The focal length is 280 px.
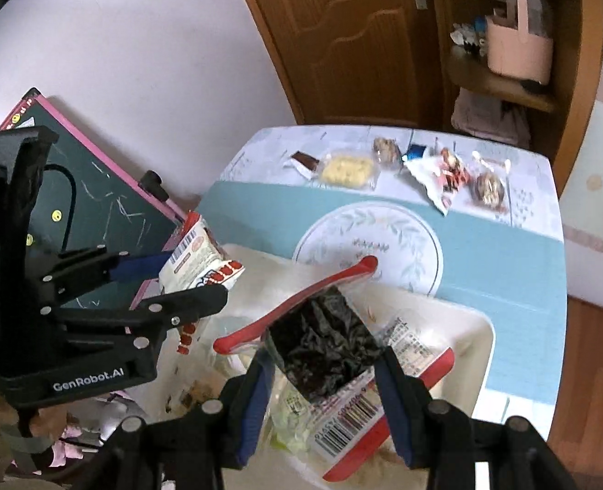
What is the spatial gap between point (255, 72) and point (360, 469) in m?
1.531

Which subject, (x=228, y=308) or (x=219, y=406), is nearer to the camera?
(x=219, y=406)

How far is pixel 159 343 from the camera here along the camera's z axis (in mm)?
113

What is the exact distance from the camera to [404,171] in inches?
17.05

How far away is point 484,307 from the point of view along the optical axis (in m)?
0.270

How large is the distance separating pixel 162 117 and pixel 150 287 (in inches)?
30.36

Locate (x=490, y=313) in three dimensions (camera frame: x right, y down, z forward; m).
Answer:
(0.217, 0.073, 0.263)

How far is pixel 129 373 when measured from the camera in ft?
0.302

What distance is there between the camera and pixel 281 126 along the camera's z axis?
4.967ft

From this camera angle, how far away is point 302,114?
156.3 centimetres

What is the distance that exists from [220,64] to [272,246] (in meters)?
1.082

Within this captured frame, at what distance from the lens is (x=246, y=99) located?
124.5 centimetres

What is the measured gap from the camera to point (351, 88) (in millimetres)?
1267

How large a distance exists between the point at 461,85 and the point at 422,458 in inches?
29.18

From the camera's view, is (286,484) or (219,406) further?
(286,484)

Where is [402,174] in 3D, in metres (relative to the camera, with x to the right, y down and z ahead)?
(0.162, -0.118, 0.430)

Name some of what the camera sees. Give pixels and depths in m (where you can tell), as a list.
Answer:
- chalkboard (93,193): 0.588 m
- clear red-edged seaweed packet (323,350)
